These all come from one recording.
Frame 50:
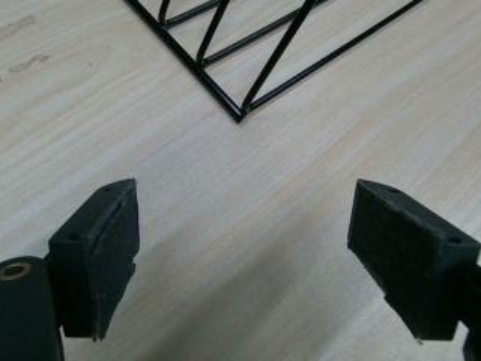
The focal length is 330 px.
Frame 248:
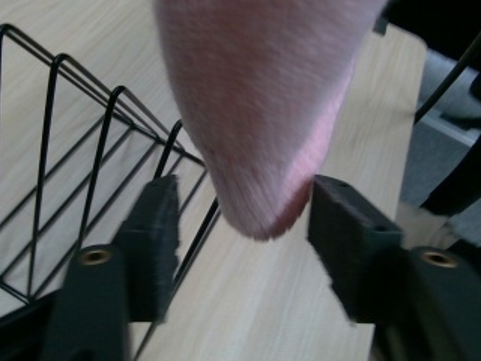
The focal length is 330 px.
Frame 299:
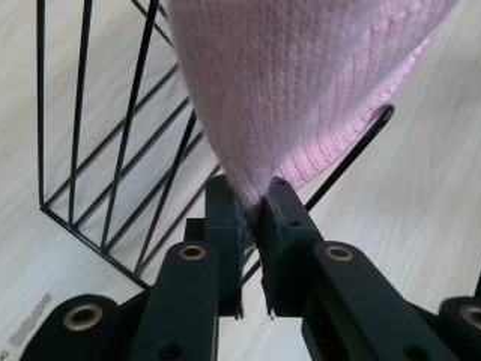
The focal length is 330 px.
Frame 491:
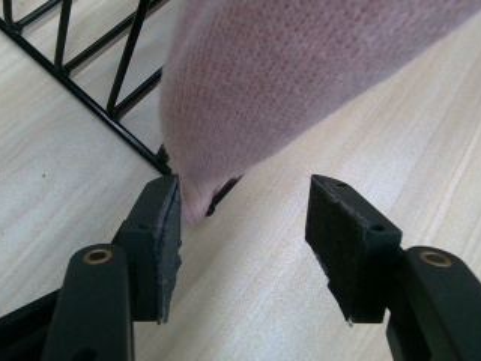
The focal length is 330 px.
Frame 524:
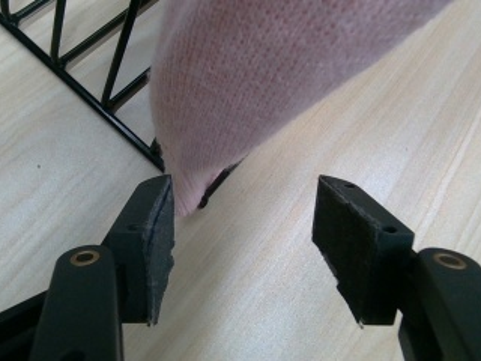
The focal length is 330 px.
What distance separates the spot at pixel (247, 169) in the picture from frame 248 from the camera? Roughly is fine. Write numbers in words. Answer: Nine centimetres
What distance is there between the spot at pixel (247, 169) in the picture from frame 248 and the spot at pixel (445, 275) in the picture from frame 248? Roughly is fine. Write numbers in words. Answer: Five centimetres
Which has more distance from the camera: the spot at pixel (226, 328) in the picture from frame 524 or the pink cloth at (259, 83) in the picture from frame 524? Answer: The spot at pixel (226, 328) in the picture from frame 524
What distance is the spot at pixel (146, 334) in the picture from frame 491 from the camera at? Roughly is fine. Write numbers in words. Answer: Thirteen centimetres
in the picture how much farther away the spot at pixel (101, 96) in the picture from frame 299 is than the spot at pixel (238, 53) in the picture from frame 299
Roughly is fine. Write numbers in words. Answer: Twenty-three centimetres
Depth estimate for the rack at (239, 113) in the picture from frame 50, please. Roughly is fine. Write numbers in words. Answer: Fifteen centimetres
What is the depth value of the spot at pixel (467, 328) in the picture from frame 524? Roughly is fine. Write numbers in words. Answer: Five centimetres
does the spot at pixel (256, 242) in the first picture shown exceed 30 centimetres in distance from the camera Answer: No
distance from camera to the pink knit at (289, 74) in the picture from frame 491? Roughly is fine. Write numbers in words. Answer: Seven centimetres
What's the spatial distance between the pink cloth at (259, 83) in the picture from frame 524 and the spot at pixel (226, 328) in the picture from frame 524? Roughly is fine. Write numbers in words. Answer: Eleven centimetres
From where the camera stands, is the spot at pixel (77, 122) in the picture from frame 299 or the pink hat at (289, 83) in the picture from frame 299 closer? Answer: The pink hat at (289, 83) in the picture from frame 299
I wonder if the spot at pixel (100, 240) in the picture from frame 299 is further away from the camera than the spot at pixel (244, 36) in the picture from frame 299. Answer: Yes
